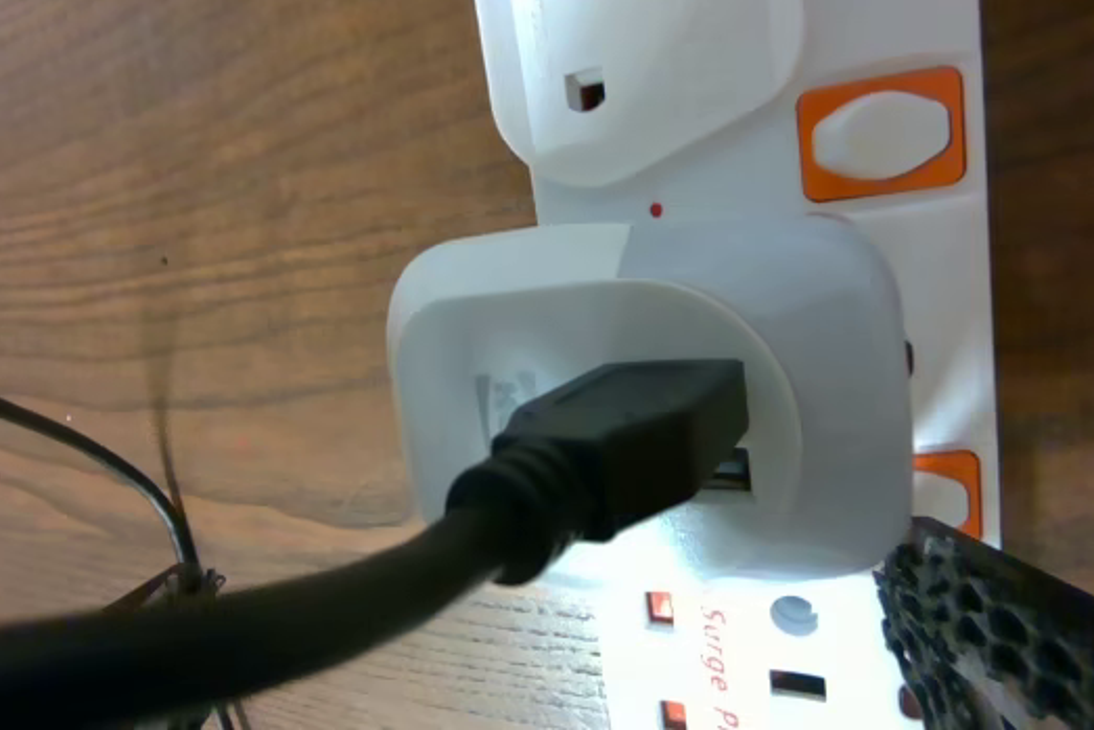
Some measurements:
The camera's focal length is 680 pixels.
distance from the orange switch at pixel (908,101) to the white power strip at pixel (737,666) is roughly 0.09 m
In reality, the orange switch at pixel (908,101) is 0.02 m wide.
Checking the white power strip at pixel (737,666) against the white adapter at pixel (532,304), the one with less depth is the white adapter.
